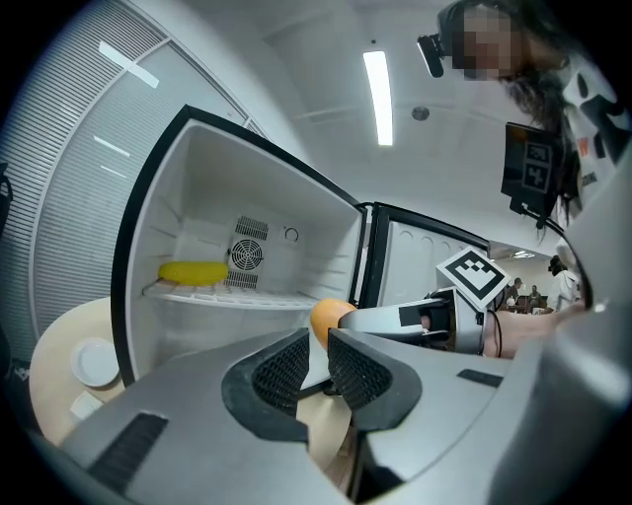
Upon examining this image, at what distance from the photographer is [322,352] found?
1.087 feet

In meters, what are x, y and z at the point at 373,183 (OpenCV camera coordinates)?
(1.051, -1.307, 2.550)

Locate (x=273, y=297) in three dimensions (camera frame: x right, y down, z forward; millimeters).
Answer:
(-103, 102, 331)

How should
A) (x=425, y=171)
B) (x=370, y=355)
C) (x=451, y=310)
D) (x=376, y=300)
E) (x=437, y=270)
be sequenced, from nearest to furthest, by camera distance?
(x=370, y=355)
(x=451, y=310)
(x=437, y=270)
(x=376, y=300)
(x=425, y=171)

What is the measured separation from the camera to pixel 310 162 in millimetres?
2259

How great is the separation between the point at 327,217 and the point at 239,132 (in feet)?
0.90

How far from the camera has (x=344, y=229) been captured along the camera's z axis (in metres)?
0.37

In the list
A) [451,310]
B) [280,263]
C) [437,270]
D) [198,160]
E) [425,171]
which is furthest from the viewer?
[425,171]

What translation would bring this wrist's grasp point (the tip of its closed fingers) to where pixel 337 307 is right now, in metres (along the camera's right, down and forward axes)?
(0.015, 0.011, 0.061)

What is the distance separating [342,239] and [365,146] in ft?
8.61

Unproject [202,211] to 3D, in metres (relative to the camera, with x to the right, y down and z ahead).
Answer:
(-0.276, -0.102, 0.301)

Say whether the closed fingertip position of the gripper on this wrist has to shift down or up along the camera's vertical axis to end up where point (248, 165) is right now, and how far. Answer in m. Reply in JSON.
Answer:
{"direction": "up", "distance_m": 0.204}

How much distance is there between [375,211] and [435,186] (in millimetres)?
2766

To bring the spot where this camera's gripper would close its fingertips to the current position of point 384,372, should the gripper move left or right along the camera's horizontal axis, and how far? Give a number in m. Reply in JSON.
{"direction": "right", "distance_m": 0.023}

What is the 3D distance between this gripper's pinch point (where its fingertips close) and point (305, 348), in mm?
26

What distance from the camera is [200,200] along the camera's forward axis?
0.967 ft

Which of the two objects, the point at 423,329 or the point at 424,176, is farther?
the point at 424,176

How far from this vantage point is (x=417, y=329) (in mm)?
108

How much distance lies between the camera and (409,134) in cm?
162.7

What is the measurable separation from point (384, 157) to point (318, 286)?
289.1 centimetres

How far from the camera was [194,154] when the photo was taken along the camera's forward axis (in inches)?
6.62

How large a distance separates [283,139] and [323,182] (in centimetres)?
202.3

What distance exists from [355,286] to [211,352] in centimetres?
30.2

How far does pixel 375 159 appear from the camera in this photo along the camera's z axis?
2.40 metres

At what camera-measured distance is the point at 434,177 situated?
2057 millimetres

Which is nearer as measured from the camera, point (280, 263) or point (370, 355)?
point (370, 355)

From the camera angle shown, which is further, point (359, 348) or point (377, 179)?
point (377, 179)
